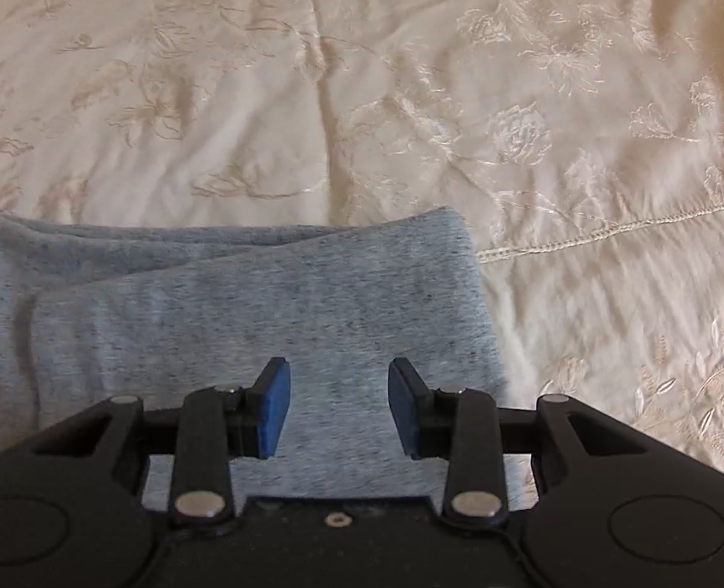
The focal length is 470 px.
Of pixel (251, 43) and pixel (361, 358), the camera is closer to pixel (361, 358).
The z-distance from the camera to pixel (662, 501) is 5.4 centimetres.
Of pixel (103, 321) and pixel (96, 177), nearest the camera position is pixel (103, 321).
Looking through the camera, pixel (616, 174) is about 30.9 centimetres away.
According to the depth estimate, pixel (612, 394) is 24.2 centimetres from the camera.
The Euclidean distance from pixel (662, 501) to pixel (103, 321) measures 27.6 centimetres.
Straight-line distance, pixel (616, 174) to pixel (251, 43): 31.5 centimetres.
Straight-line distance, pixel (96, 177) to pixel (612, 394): 36.8 centimetres.
